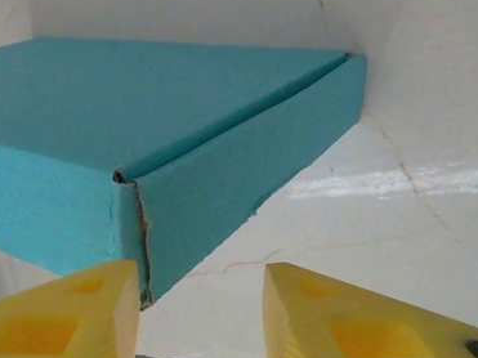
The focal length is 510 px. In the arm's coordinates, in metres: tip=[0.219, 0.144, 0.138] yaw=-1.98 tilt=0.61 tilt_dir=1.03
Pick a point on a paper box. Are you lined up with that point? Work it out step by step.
Paper box: at (70, 106)
Where the gripper would land if lowered vertically: (394, 88)
Error right in the picture ≈ -0.069 m
Error up in the picture ≈ 0.009 m (measured in the arm's xy plane; from this camera angle, the point appears below the landing spot)
Picture right, in the arm's axes = (cos(yaw), sin(yaw)) = (cos(-1.98), sin(-1.98)) = (-0.398, -0.917)
Picture up, in the arm's axes = (-sin(yaw), cos(yaw)) = (0.917, -0.398)
Move = error right × picture right + error up × picture up = -0.069 × (-0.398, -0.917) + 0.009 × (0.917, -0.398) = (0.036, 0.060) m
Goal = tip + move = (0.219, 0.144) + (0.036, 0.060) = (0.255, 0.204) m
Distance to move = √(0.036² + 0.060²) = 0.070 m
Lined up (within 0.02 m)? 0.070 ≥ 0.02, so no
